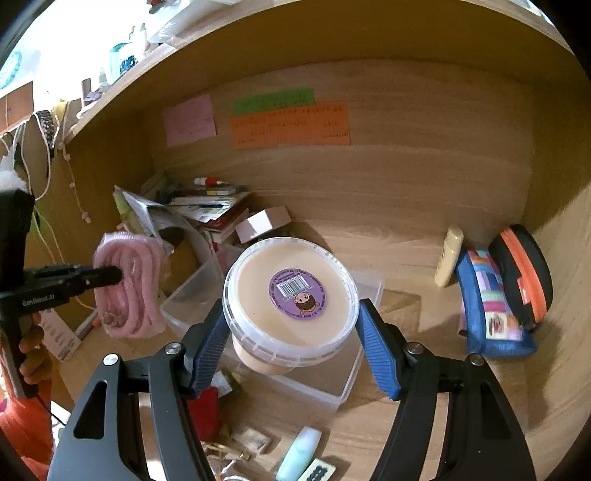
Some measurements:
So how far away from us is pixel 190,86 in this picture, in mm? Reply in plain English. From where the picture was taken, pixel 190,86 is about 275 mm away.
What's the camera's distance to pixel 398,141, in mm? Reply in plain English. The range from the camera to pixel 398,141 is 275 mm.
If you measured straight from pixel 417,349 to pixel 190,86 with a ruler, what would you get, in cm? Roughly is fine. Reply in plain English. A straight line from pixel 417,349 to pixel 190,86 would be 42 cm long.
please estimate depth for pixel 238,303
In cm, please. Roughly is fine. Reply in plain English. Pixel 238,303 appears at a camera distance of 9 cm.
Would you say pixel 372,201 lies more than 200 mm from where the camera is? Yep
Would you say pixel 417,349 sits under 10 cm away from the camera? Yep
